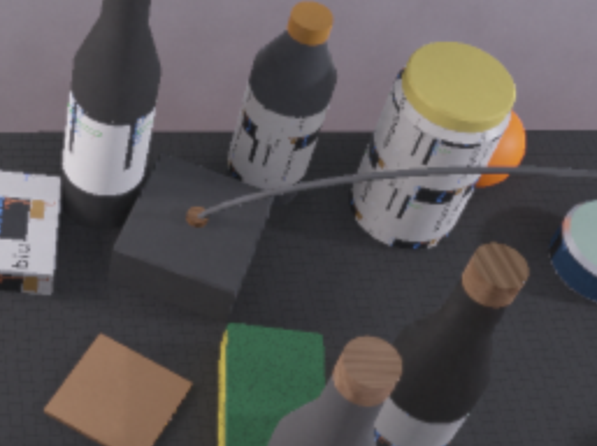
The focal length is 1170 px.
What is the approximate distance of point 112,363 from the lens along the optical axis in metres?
0.801

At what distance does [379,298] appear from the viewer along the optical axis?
0.898 meters

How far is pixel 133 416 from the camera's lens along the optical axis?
77.7 cm

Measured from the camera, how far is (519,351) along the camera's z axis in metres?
0.896

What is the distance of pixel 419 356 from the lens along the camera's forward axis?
0.674 metres
